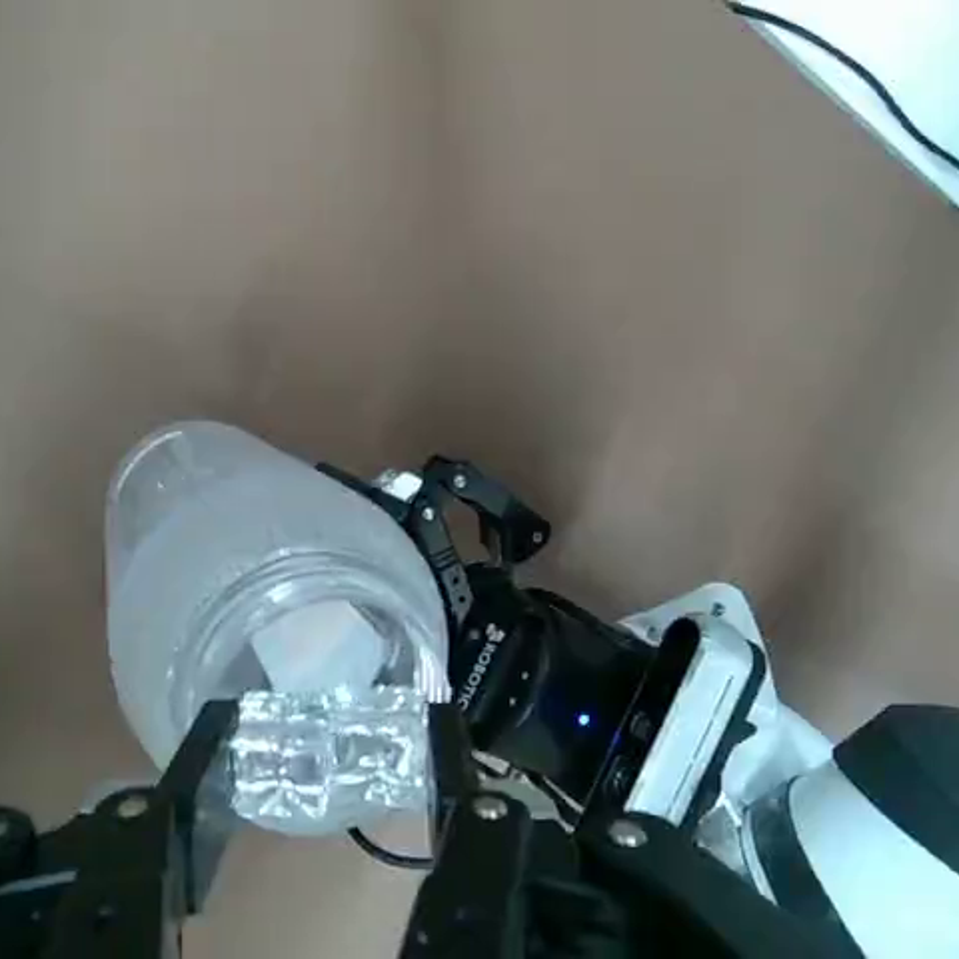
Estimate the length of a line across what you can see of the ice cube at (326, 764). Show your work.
Real size ≈ 2.7 cm
Endpoints: (324, 694), (328, 832)
Apparent size = √((328 - 324)² + (832 - 694)²) = 138 px
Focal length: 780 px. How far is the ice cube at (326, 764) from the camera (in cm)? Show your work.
Distance = focal length · real size / apparent size = 780 · 2.7 / 138 = 15.3 cm
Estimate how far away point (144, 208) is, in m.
0.36
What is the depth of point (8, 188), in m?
0.34
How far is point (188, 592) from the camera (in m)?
0.19
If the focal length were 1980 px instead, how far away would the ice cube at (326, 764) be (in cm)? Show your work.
Distance = focal length · real size / apparent size = 1980 · 2.7 / 138 = 38.7 cm
